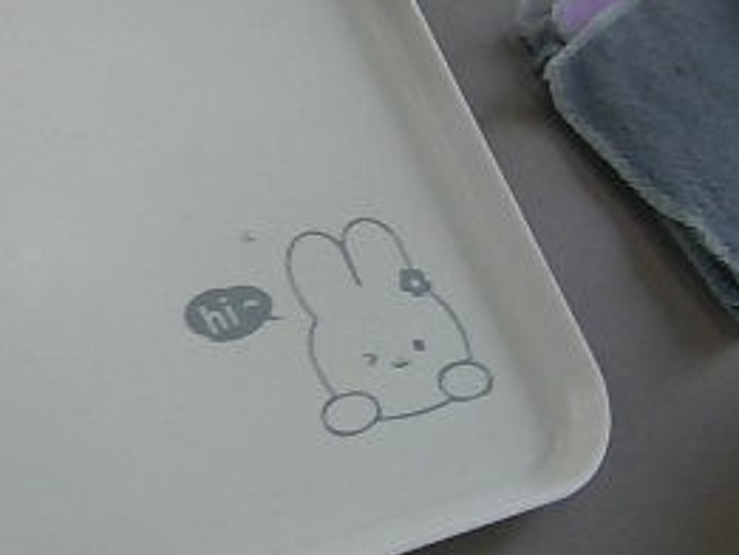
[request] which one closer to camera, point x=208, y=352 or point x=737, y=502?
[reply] point x=208, y=352
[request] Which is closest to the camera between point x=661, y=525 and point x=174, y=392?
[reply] point x=174, y=392
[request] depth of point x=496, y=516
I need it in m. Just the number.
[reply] 0.402
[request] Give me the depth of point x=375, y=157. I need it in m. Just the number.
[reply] 0.434
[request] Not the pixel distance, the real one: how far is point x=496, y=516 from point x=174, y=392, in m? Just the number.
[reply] 0.104
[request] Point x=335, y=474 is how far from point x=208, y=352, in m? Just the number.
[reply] 0.051
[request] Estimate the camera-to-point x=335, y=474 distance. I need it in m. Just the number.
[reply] 0.388
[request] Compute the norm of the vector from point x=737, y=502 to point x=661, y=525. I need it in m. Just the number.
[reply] 0.032
